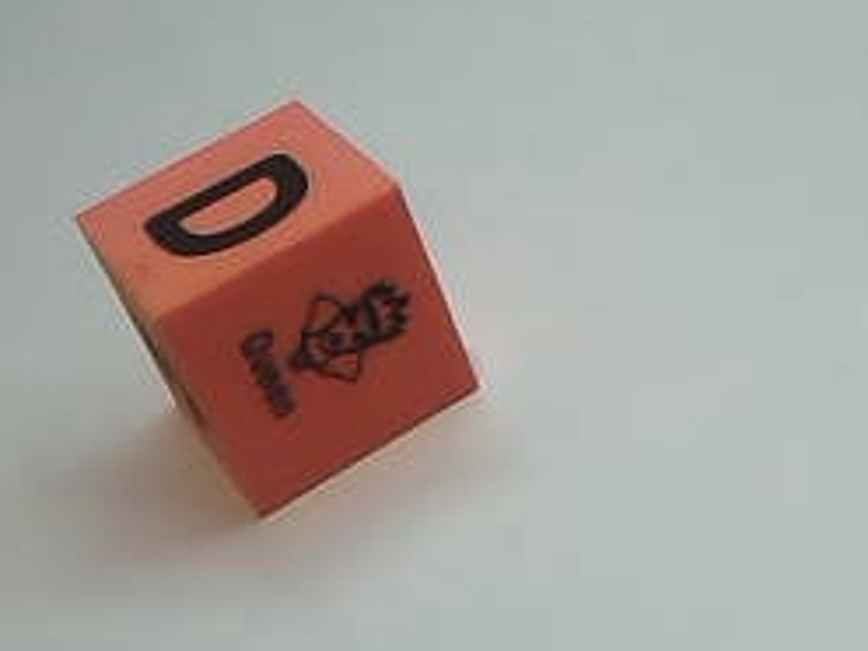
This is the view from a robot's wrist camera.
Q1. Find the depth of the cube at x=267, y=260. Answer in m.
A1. About 0.285 m.

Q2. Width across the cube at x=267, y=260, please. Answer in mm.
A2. roughly 54 mm

